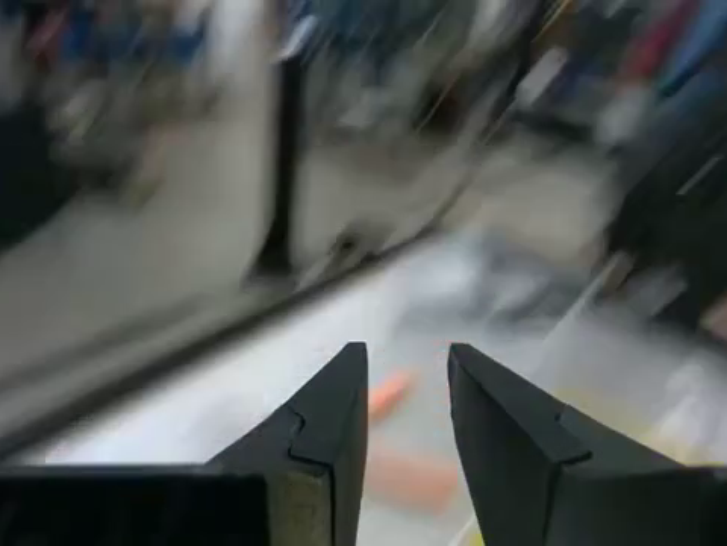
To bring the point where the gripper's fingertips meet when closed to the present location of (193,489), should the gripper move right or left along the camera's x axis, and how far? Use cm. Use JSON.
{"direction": "left", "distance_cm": 2.3}

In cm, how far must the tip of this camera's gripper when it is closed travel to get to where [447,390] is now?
38.2

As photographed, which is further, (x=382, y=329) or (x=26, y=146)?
(x=26, y=146)

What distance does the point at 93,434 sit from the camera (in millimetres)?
379

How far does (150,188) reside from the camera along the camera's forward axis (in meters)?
2.823

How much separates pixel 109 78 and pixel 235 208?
1.420 metres

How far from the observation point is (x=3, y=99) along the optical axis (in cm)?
208.3

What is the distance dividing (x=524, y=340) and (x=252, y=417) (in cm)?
32.0

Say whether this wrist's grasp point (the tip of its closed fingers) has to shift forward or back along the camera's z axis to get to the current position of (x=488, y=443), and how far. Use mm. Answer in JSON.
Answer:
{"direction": "back", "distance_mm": 29}

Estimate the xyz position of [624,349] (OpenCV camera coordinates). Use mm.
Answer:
(306, 90, 570)

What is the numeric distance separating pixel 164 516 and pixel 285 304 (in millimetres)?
520

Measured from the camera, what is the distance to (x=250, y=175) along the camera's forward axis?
3.257 metres

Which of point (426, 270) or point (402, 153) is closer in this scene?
point (426, 270)

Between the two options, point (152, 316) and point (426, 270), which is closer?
point (426, 270)

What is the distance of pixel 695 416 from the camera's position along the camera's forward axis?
48.5 centimetres

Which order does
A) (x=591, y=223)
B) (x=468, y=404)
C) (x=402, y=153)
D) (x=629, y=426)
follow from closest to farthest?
1. (x=468, y=404)
2. (x=629, y=426)
3. (x=591, y=223)
4. (x=402, y=153)

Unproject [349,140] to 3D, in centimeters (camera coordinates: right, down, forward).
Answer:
(-12.5, -114.4, 424.3)

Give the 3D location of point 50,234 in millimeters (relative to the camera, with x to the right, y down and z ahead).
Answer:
(-1448, -179, 2255)

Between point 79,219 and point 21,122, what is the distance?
20.29 inches

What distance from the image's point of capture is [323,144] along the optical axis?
4.063 m

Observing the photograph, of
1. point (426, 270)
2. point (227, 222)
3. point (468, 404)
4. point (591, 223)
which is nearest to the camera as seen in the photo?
point (468, 404)

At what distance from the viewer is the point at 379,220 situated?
9.642 feet

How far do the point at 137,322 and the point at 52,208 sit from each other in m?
0.993

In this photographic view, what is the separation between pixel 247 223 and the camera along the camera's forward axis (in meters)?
2.632

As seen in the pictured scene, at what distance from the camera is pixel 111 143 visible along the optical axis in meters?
3.074

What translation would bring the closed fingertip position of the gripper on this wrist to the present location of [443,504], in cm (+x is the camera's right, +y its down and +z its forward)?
(4.9, 15.2, 25.3)

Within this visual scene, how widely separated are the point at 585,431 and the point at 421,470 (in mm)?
348
